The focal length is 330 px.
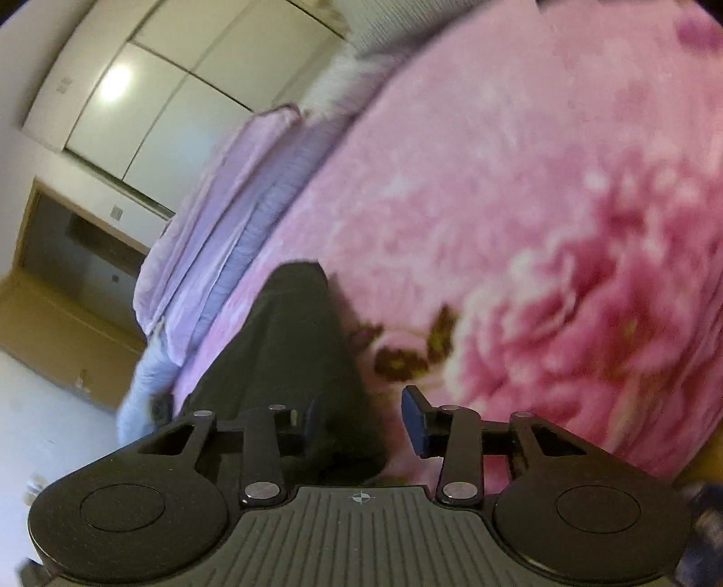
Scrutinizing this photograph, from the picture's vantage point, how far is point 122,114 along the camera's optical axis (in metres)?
1.642

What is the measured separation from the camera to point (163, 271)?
2.684 feet

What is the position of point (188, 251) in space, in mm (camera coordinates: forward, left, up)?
(799, 418, 139)

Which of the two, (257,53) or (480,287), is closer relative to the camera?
(480,287)

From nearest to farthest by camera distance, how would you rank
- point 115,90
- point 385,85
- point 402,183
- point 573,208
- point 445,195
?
point 573,208 → point 445,195 → point 402,183 → point 385,85 → point 115,90

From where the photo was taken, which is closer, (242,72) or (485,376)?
(485,376)

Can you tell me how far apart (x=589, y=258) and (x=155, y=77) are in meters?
2.492

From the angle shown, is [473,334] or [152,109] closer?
[473,334]

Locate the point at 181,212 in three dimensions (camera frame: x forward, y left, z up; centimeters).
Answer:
(77.6, 43.4, 23.6)

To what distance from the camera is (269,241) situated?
77.2 centimetres

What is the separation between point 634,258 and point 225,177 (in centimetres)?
79.6

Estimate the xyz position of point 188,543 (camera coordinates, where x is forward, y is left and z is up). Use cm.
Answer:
(3.9, 2.6, -3.7)

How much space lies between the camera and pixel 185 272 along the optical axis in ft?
2.698

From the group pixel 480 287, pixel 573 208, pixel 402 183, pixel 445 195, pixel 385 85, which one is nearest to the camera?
pixel 573 208

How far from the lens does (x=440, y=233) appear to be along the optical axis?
255mm

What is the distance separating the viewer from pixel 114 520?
1.53 inches

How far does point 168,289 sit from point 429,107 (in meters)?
0.781

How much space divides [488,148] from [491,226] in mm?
89

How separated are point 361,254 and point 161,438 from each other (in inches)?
11.90

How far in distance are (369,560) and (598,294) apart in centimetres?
14.2

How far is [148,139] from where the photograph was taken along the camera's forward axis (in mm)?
1778

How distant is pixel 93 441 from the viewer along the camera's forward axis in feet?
5.260

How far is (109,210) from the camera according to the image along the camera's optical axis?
6.097 ft
